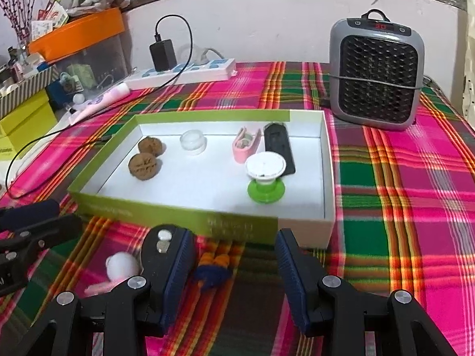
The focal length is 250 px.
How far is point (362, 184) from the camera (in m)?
0.21
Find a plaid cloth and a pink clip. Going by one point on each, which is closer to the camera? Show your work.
Plaid cloth: at (432, 221), depth ≈ 16.0 cm
Pink clip: at (245, 145), depth ≈ 26.4 cm
Comparison: 16.0 < 26.4
Answer: plaid cloth
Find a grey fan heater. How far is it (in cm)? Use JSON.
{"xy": [376, 57], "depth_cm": 21.4}
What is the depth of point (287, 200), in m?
0.21
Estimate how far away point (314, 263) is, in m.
0.09
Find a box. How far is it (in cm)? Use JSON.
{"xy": [200, 194], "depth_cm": 23.1}
